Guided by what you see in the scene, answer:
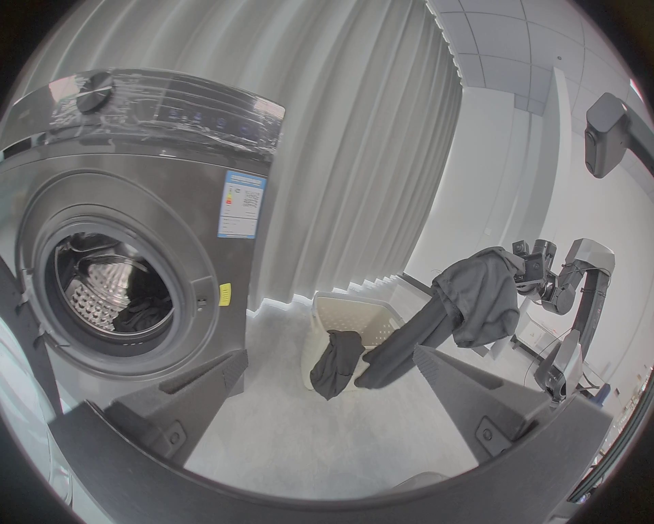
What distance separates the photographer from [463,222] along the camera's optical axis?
1.744 meters

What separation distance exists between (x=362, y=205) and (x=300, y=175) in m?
0.486

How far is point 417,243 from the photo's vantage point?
2150 millimetres

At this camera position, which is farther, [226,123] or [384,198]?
[384,198]

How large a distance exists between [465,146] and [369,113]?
172.9 cm

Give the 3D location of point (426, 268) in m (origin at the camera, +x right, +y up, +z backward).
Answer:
(1.289, -0.089, -2.102)

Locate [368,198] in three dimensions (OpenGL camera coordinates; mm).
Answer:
(274, 419, -1115)

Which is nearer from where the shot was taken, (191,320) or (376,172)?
(191,320)

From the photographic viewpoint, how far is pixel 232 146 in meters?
0.207

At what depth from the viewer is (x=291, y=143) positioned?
63.1 centimetres

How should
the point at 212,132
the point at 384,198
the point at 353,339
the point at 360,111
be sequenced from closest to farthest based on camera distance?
the point at 212,132 → the point at 353,339 → the point at 360,111 → the point at 384,198

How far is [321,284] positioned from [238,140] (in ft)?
3.627

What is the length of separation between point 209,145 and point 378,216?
4.113 feet

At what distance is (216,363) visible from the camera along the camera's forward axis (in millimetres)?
73

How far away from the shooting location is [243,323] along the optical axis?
0.381 m

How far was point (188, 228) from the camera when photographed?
0.229m

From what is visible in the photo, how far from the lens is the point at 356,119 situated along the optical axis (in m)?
0.768

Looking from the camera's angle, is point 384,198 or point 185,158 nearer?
point 185,158

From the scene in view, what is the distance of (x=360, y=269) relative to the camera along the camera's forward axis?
1520 millimetres

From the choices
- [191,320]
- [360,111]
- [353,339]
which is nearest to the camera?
[191,320]

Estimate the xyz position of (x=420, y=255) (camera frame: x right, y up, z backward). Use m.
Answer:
(1.220, 0.083, -2.142)

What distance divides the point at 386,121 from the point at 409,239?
4.082 feet

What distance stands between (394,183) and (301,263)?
3.035 ft
